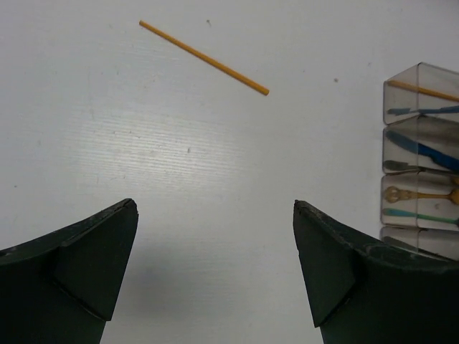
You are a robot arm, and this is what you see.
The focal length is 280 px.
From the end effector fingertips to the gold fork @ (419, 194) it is 17.0in.
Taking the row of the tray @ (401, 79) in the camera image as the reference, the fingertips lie below it.
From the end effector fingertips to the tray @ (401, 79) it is 16.3in.
